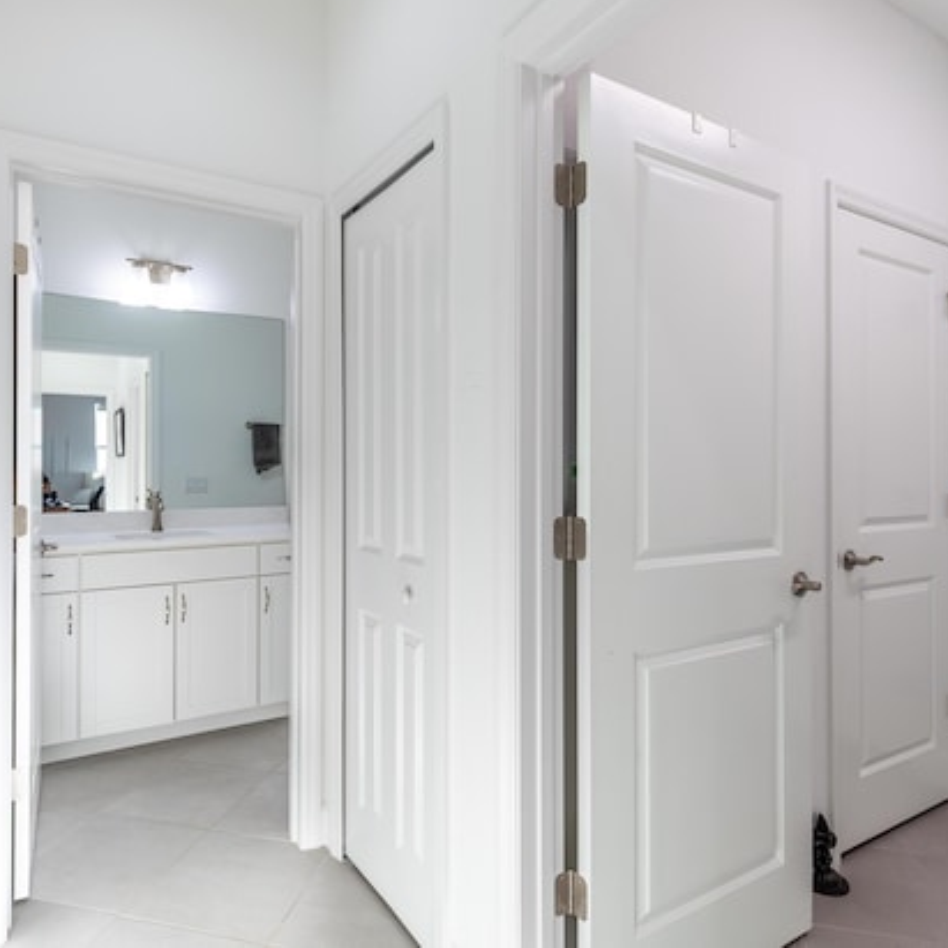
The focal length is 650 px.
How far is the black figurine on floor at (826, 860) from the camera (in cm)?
187.0
